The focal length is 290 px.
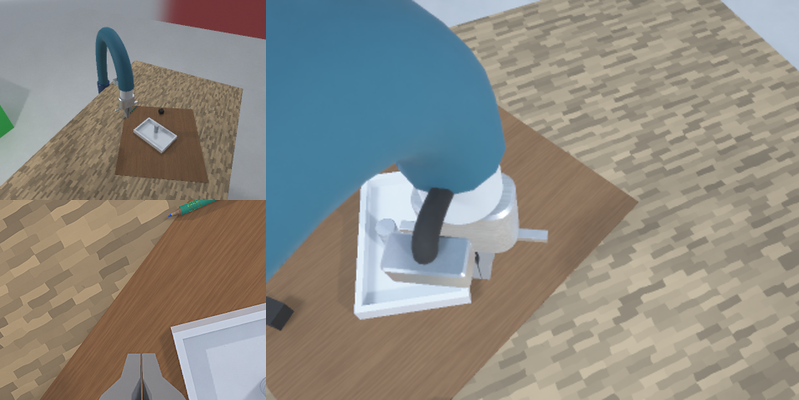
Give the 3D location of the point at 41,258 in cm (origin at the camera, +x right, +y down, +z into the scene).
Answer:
(-9.0, -4.1, 28.6)

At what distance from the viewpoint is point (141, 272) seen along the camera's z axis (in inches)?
11.17

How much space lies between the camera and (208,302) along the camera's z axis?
28.8 cm

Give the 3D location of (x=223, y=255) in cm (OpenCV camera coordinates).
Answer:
(8.9, -4.4, 27.8)

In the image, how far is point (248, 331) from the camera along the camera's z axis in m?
0.290

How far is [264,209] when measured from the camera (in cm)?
26.8

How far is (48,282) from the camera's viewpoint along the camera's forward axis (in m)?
0.291

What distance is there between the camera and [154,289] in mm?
287

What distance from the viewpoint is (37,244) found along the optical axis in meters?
0.283

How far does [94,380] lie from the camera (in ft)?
1.008

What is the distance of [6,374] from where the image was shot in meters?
0.311

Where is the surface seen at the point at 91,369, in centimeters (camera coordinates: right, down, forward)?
(-4.2, 7.1, 30.5)
